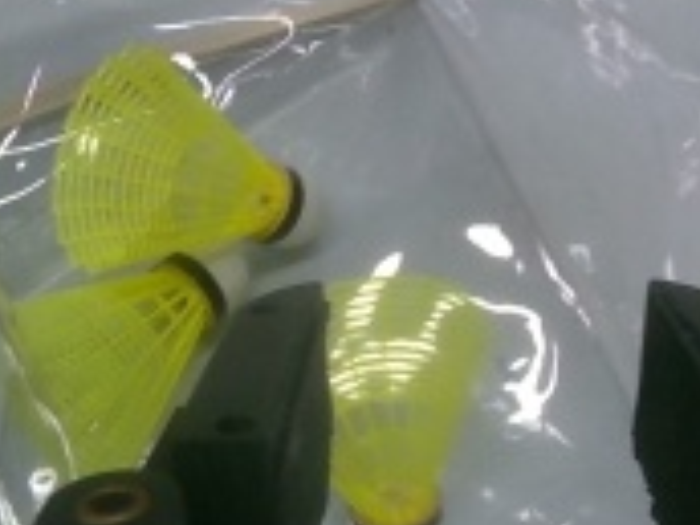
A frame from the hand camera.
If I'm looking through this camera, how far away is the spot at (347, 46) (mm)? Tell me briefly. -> The estimated depth of the spot at (347, 46) from the camera is 341 mm.
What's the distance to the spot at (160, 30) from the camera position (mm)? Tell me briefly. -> The distance between the lens and the spot at (160, 30) is 333 mm.
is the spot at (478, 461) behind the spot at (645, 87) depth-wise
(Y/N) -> N
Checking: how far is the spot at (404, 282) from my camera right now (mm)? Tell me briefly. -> Relative to the camera, the spot at (404, 282) sits at a depth of 306 mm.
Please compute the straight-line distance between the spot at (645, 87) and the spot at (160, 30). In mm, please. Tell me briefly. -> The distance from the spot at (645, 87) to the spot at (160, 30) is 191 mm.
